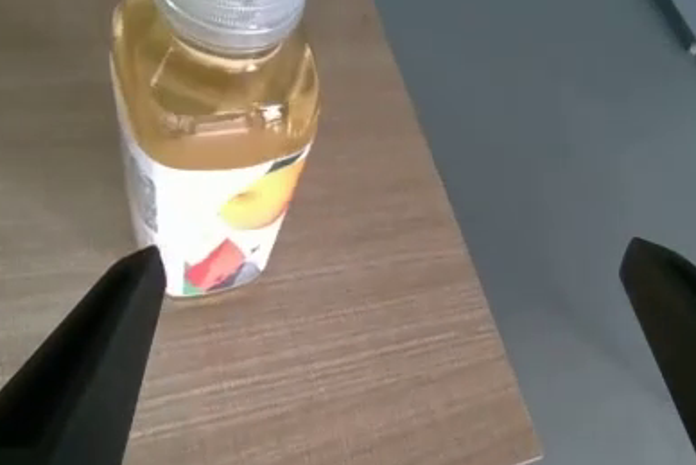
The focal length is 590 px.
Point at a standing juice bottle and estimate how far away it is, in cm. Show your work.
Position in the image: (212, 169)
Edges: (123, 140), (318, 119)
Span in pixels = √((318 - 123)² + (140 - 119)²) = 196 px
Actual span ≈ 5.9 cm
Distance from the camera = focal length × actual span / span in pixels = 590 × 5.9 / 196 = 17.8 cm
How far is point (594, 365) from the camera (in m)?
1.244
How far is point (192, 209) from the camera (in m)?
0.197
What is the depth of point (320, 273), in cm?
31.0
